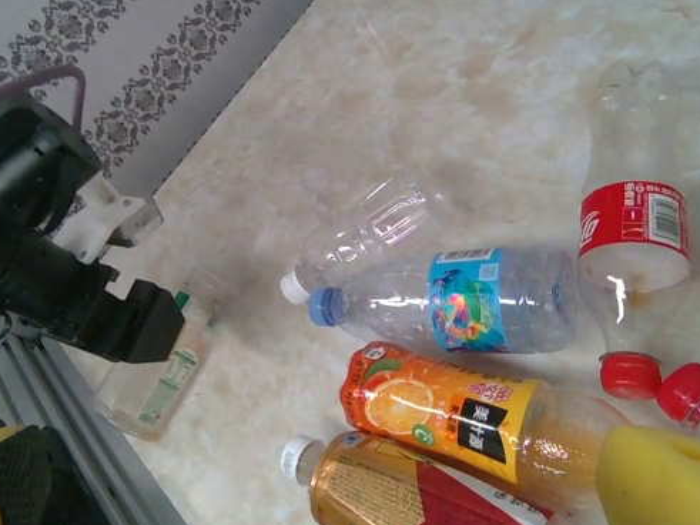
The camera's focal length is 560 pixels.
Suppose the barcode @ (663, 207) is centered in the frame; which way should the camera turn to center the orange juice bottle @ (529, 432) instead, right or left? -> left
If paint floods the photo upward from the bottom, does the barcode stay clear of it longer than the orange juice bottle @ (529, 432)? -> yes
In the camera's view, shifting the gripper which way, right or left, would narrow the sideways gap to the barcode? -> right
Would a small move of the gripper to the camera's left take it farther from the orange juice bottle @ (529, 432)? -> yes
Scanning this photo from top to bottom, which do you reach first, the orange juice bottle @ (529, 432) or the barcode? -> the barcode
